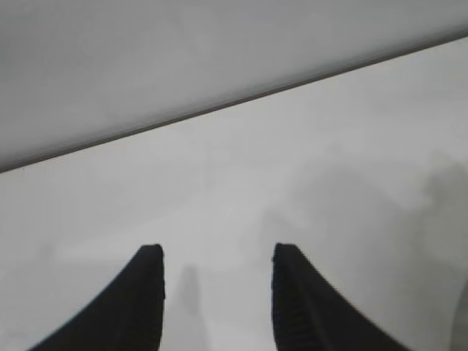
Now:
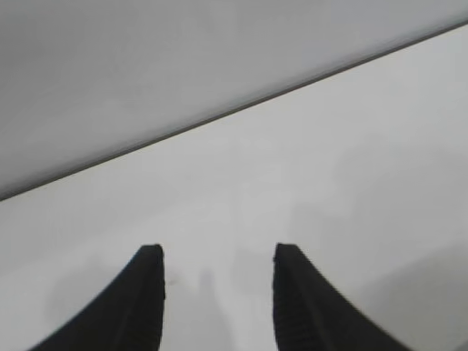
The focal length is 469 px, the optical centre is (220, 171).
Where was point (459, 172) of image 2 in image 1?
[436, 195]
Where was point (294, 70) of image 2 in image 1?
[276, 76]
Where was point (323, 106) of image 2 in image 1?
[302, 116]
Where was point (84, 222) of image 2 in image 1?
[36, 221]
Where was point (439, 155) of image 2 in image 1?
[417, 177]
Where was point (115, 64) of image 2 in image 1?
[84, 49]
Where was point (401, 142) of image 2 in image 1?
[379, 160]
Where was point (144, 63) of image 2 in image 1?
[116, 51]
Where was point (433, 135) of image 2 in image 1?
[413, 156]
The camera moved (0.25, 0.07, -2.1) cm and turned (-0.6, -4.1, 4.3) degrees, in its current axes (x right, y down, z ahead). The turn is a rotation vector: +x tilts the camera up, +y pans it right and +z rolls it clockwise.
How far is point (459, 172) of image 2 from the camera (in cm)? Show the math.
In image 1: (436, 195)
Lens distortion: small
With the camera's turn undone = (436, 195) rotated by (0.6, 4.1, -4.3) degrees = (479, 173)
Shift in x = 479 - 459 = 20 px
Pixels from centre = 479 - 220 = 259 px
Depth = (focal length · move right - pixels from centre · move ahead) / shift = (469 · 0.25 - 259 · (-2.1)) / 20 = (117.25 - (-543.9)) / 20 = 661.15 / 20 = 33.1 cm
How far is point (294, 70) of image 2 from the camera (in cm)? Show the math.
In image 1: (276, 76)
Lens distortion: small
With the camera's turn undone = (276, 76) rotated by (0.6, 4.1, -4.3) degrees = (303, 65)
Shift in x = 303 - 294 = 9 px, too small to triangulate
Depth ≈ 33.9 cm
